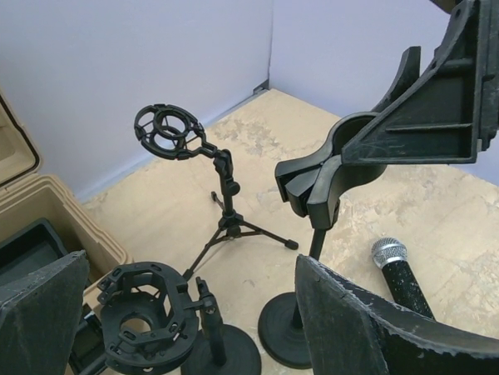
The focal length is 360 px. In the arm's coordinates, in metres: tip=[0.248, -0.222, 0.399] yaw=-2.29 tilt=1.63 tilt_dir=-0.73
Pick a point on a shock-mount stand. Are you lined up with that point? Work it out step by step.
Shock-mount stand: pixel (216, 356)
Going straight down, the gripper lands: below the picture
Gap right in the picture ≈ -0.019 m
Gap up in the picture ≈ 0.096 m
Picture right, in the arm's axes = (cos(yaw), sin(yaw)) = (cos(-2.29), sin(-2.29)) = (-0.659, -0.752)
Picture up, in the arm's axes = (-sin(yaw), cos(yaw)) = (0.752, -0.659)
Move = gap right × picture right + gap up × picture up = -0.019 × (-0.659, -0.752) + 0.096 × (0.752, -0.659) = (0.085, -0.049) m
Target = tip + move = (0.248, -0.222) + (0.085, -0.049) = (0.333, -0.271) m
Distance to move = √(0.085² + (-0.049)²) = 0.098 m
Lined up (within 0.02 m)? 0.098 ≥ 0.02, so no
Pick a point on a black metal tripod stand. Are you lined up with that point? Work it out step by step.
Black metal tripod stand: pixel (230, 222)
Going straight down, the gripper lands: below the picture
Gap right in the picture ≈ 0.009 m
Gap up in the picture ≈ 0.301 m
Picture right, in the arm's axes = (cos(yaw), sin(yaw)) = (cos(-2.29), sin(-2.29)) = (-0.659, -0.752)
Picture up, in the arm's axes = (-sin(yaw), cos(yaw)) = (0.752, -0.659)
Move = gap right × picture right + gap up × picture up = 0.009 × (-0.659, -0.752) + 0.301 × (0.752, -0.659) = (0.220, -0.205) m
Target = tip + move = (0.248, -0.222) + (0.220, -0.205) = (0.468, -0.427) m
Distance to move = √(0.220² + (-0.205)²) = 0.301 m
Lined up (within 0.02 m)? 0.301 ≥ 0.02, so no
